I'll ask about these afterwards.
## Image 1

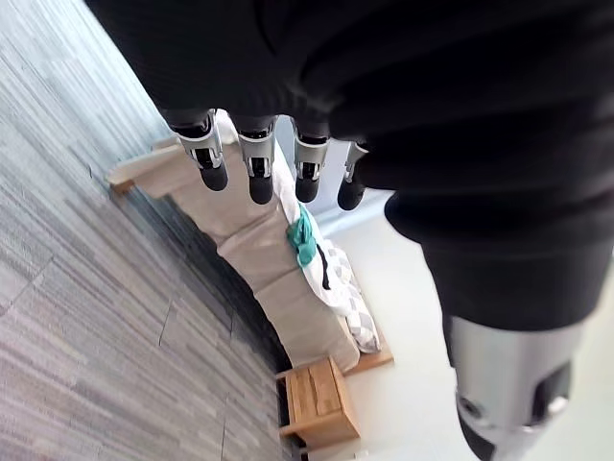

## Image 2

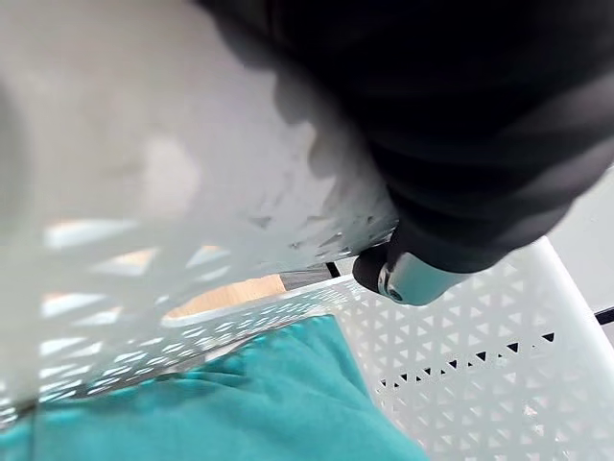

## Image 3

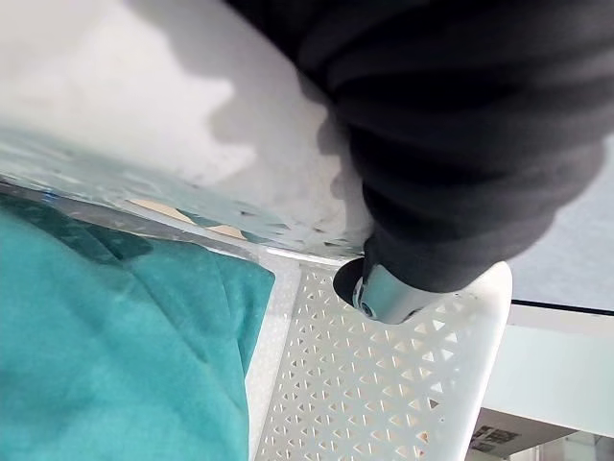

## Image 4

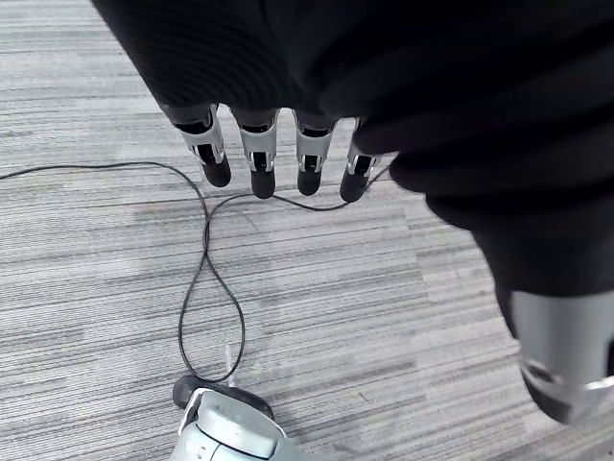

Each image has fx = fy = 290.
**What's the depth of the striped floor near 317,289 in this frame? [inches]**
Around 26 inches.

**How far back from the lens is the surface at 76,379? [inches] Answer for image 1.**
Estimated at 29 inches.

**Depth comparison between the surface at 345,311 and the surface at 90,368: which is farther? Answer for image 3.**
The surface at 345,311.

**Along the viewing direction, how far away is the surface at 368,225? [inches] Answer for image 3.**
Maybe 3 inches.

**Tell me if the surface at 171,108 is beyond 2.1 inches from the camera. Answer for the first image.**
yes

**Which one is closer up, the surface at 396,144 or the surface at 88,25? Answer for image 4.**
It looks like the surface at 396,144 is nearer.

